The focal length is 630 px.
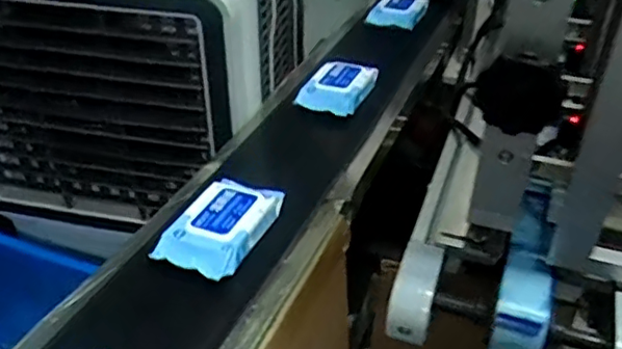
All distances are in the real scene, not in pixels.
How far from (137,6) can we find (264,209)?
46.4 cm

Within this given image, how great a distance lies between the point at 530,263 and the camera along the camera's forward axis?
2.265 ft

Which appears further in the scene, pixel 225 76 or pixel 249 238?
pixel 225 76

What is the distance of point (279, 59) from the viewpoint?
134.4cm

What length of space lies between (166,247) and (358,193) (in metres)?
0.344

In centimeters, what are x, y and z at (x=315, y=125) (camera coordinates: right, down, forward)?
(0.8, -8.9, 114.0)

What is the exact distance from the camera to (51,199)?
1403mm

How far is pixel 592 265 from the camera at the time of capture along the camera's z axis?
652mm

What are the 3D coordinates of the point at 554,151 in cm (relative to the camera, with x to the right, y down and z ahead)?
(27.0, -2.6, 69.8)

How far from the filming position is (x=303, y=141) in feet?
3.750

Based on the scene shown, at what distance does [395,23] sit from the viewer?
4.692 ft

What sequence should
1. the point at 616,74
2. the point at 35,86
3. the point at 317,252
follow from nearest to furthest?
the point at 616,74
the point at 317,252
the point at 35,86

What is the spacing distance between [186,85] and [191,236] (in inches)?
16.64

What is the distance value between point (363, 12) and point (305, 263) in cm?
86.5

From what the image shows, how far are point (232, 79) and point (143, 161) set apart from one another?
304mm

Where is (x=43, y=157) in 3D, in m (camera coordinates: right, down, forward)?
(-0.570, -0.037, 1.344)

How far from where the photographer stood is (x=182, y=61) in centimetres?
113.5

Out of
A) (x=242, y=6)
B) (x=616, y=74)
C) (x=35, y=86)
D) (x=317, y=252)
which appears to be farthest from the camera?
(x=35, y=86)

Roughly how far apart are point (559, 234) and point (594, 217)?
0.169 feet

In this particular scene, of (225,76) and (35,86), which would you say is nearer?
(225,76)

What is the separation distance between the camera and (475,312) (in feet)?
2.210

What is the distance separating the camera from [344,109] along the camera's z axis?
1.123 metres

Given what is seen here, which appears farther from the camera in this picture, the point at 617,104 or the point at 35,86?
the point at 35,86
